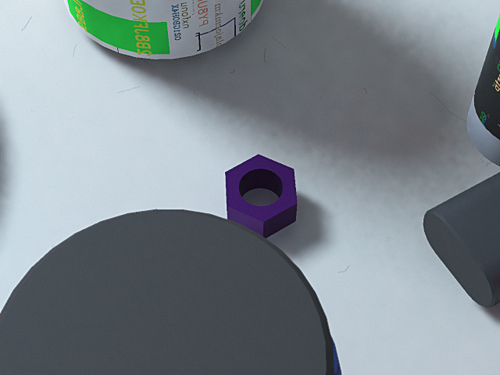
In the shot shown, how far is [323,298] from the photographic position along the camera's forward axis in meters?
0.35

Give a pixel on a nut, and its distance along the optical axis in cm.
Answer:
(264,178), 36.7 cm

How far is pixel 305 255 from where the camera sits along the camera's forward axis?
35.7 cm

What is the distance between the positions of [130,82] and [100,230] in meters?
0.17

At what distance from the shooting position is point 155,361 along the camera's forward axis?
225 mm

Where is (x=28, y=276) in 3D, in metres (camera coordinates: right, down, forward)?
(-0.054, 0.022, 0.236)

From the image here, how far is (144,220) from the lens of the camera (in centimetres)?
24.5

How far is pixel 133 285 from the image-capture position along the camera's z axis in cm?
23.5

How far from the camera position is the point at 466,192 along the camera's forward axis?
34.9 centimetres

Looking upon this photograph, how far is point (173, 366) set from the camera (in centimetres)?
22.4

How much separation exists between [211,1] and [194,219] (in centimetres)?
15.6

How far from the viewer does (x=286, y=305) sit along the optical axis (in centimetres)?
23.2

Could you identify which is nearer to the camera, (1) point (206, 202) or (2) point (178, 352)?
(2) point (178, 352)

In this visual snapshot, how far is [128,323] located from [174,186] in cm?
14.7

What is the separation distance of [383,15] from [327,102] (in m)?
0.05

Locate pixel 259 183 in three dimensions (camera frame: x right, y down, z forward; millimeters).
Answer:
(4, -2, 370)

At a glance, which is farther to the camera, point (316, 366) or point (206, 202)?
point (206, 202)
